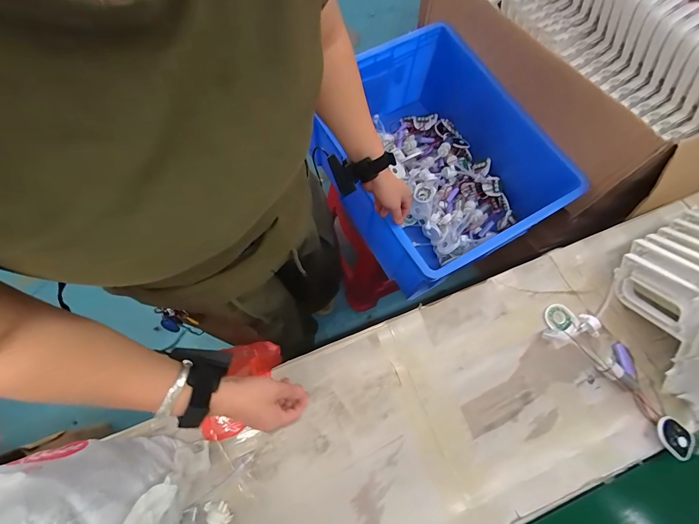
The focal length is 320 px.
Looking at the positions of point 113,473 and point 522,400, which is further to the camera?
point 522,400

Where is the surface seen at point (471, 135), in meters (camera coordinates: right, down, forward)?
(0.319, -0.331, 0.847)

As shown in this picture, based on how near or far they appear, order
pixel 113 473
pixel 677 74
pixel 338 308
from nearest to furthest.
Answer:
1. pixel 113 473
2. pixel 677 74
3. pixel 338 308

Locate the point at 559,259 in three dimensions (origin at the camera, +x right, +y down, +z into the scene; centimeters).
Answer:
(38.8, -0.5, 59.9)

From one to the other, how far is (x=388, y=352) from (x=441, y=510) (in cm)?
23.5

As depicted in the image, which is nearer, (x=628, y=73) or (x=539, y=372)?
(x=539, y=372)

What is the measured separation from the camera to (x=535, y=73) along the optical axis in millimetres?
638

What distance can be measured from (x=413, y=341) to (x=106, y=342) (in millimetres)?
424

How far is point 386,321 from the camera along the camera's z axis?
562mm

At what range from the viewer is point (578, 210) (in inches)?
27.82

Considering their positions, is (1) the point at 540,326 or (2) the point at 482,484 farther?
(1) the point at 540,326

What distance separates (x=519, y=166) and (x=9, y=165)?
0.84 metres

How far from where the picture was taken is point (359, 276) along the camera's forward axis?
3.757 ft

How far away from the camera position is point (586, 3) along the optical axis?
0.78 metres

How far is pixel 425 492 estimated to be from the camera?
486 mm

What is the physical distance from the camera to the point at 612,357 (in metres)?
0.55

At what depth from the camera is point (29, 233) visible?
0.17 meters

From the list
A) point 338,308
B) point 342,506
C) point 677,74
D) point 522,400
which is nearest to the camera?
point 342,506

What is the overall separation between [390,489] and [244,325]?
35.6cm

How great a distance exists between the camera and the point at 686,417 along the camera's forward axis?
20.18 inches

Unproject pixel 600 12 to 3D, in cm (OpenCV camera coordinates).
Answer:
(59.4, -59.0, 76.7)

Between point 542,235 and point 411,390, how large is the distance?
0.66 m

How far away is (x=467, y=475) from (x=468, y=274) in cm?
85.5
